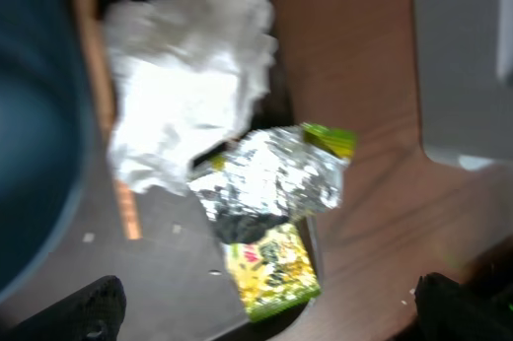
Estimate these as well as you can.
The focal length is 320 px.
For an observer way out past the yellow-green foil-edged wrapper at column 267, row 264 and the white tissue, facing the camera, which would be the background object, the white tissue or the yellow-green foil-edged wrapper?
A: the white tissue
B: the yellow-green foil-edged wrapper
A: the white tissue
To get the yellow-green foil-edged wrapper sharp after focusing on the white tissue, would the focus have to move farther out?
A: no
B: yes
B: yes
